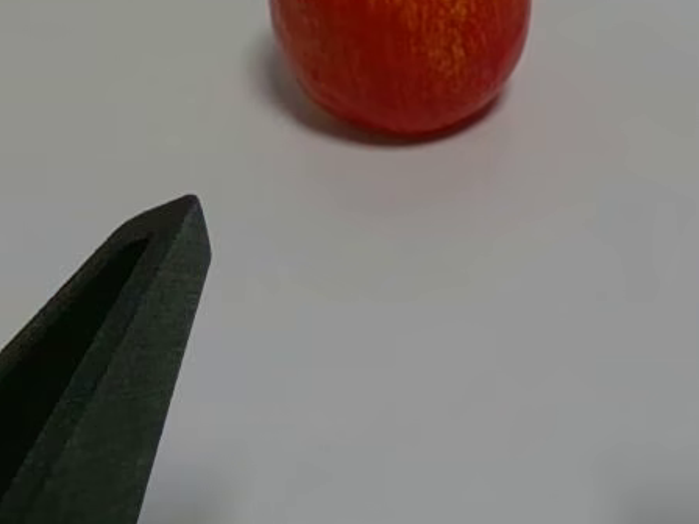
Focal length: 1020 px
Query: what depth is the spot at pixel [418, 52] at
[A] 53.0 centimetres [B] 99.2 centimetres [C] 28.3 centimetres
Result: C
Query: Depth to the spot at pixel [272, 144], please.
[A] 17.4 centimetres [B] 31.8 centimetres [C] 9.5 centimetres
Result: B
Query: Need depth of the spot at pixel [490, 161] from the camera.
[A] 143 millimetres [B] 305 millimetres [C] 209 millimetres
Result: B
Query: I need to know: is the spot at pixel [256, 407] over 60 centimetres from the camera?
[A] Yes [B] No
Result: B
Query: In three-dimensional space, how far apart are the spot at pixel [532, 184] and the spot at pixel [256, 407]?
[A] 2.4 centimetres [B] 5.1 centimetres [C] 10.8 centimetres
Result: C
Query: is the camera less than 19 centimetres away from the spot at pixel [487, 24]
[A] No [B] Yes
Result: A
